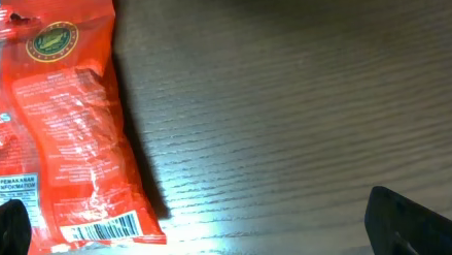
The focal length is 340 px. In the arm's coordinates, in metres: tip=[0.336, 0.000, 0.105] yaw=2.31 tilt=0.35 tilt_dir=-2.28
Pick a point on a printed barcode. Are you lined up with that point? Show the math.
Printed barcode: pixel (117, 227)
Spot straight below the gripper: (198, 140)
Gap right in the image ≈ -0.045 m
Gap up in the image ≈ -0.047 m
Image right, in the arm's axes = (cos(yaw), sin(yaw)) = (cos(2.31), sin(2.31)) = (-0.674, 0.739)
Image up, in the arm's axes = (-sin(yaw), cos(yaw)) = (-0.739, -0.674)
Move = gap right × image right + gap up × image up = -0.045 × (-0.674, 0.739) + (-0.047) × (-0.739, -0.674) = (0.065, -0.002) m
New position = tip + move = (0.336, 0.000) + (0.065, -0.002) = (0.401, -0.002) m
Distance to move = √(0.065² + (-0.002)²) = 0.065 m
Lined up (within 0.02 m)? 0.065 ≥ 0.02, so no
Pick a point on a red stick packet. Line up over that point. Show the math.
Red stick packet: pixel (18, 46)
Spot straight below the gripper: (198, 140)
Gap right in the image ≈ -0.098 m
Gap up in the image ≈ 0.056 m
Image right, in the arm's axes = (cos(yaw), sin(yaw)) = (cos(2.31), sin(2.31)) = (-0.674, 0.739)
Image up, in the arm's axes = (-sin(yaw), cos(yaw)) = (-0.739, -0.674)
Move = gap right × image right + gap up × image up = -0.098 × (-0.674, 0.739) + 0.056 × (-0.739, -0.674) = (0.025, -0.110) m
New position = tip + move = (0.336, 0.000) + (0.025, -0.110) = (0.361, -0.110) m
Distance to move = √(0.025² + (-0.110)²) = 0.113 m
Lined up already (within 0.02 m)? 0.113 ≥ 0.02, so no
